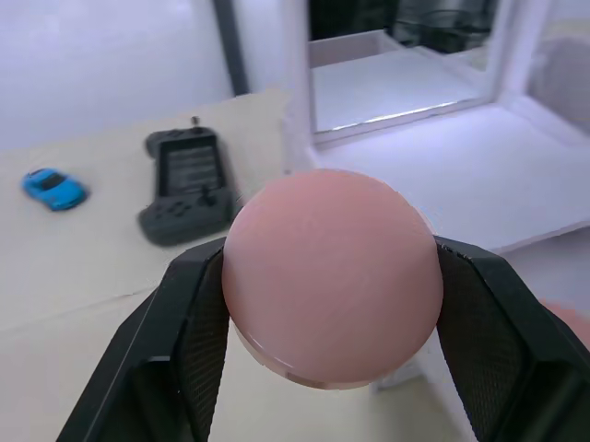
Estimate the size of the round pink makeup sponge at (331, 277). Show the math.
Physical size ~ 5.0 cm
Edge pixels: (223, 289), (437, 266)
Apparent size = sqrt((437 - 223)**2 + (289 - 266)**2) = 215 px
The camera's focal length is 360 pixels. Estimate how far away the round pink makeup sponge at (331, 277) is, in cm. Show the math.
Depth = focal length * physical size / apparent size = 360 * 5.0 / 215 = 8.4 cm
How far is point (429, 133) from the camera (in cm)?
25.4
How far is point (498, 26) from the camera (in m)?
0.250
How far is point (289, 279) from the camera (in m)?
0.079
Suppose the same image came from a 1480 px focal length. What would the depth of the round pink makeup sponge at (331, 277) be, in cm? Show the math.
Depth = focal length * physical size / apparent size = 1480 * 5.0 / 215 = 34.4 cm
